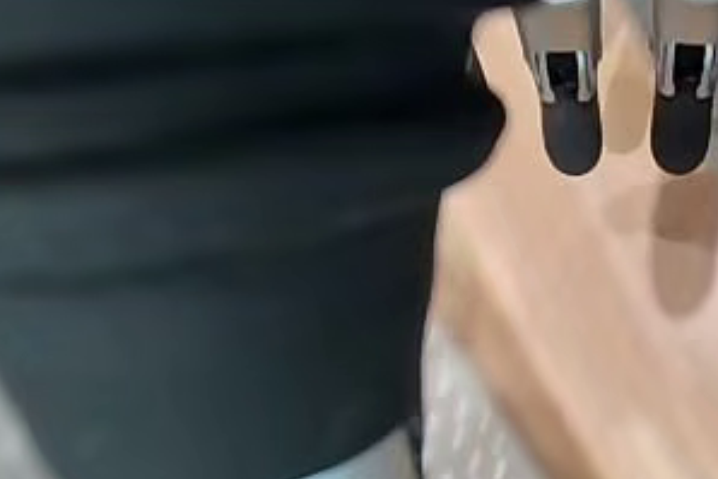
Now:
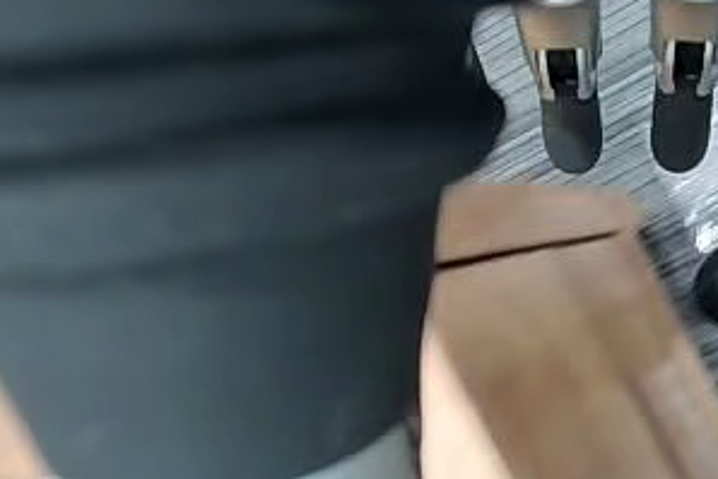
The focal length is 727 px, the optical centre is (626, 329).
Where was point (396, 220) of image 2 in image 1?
on the gripper
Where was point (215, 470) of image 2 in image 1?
on the gripper
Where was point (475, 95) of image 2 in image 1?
on the gripper
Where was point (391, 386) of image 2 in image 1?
on the gripper
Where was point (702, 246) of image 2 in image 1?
out of view
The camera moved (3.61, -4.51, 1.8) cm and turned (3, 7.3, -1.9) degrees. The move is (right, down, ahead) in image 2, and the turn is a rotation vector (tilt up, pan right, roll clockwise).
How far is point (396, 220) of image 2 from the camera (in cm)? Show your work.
Same point in image 1: it moves with the camera, so can't triangulate
Depth by eye ≈ 6.1 cm
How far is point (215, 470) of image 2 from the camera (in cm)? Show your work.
Same point in image 1: it moves with the camera, so can't triangulate
Depth by eye ≈ 6.5 cm
